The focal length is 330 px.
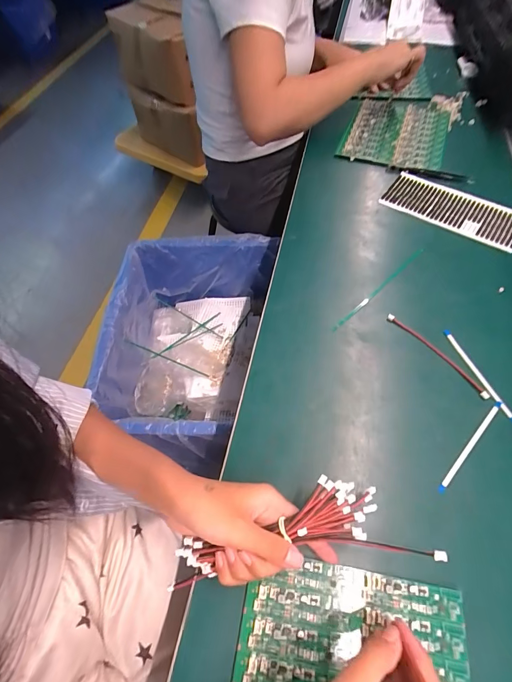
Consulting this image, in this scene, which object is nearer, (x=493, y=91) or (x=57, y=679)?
(x=57, y=679)

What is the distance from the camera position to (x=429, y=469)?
31.6cm

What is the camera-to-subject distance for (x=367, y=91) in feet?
2.078

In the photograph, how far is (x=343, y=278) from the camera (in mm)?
437

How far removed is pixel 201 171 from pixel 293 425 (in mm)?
1300

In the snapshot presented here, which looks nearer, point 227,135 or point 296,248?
point 296,248

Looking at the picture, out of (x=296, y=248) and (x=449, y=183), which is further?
(x=449, y=183)

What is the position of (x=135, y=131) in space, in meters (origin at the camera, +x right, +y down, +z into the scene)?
(-0.508, -0.884, 1.402)

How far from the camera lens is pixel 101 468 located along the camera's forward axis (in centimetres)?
30.7

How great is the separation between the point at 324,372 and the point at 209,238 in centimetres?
42.3

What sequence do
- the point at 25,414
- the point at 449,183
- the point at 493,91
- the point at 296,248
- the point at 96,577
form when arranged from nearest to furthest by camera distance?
the point at 25,414
the point at 96,577
the point at 296,248
the point at 449,183
the point at 493,91

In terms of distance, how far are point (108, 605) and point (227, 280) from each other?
0.590 m

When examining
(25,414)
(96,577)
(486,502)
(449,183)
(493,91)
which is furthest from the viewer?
(493,91)

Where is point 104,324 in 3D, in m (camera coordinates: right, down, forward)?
(-0.263, -0.029, 0.576)

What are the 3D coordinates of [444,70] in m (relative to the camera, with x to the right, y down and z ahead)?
(0.407, -0.584, 0.717)

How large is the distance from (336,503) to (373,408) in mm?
115

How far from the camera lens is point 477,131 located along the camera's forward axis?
0.582m

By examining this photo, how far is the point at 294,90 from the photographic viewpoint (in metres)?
0.575

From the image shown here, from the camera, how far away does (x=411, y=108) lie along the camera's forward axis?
620mm

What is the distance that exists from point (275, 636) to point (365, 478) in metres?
0.144

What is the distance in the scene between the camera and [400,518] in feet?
0.973

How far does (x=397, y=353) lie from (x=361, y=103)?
54.4 cm

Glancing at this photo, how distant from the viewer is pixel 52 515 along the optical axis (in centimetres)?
26.1
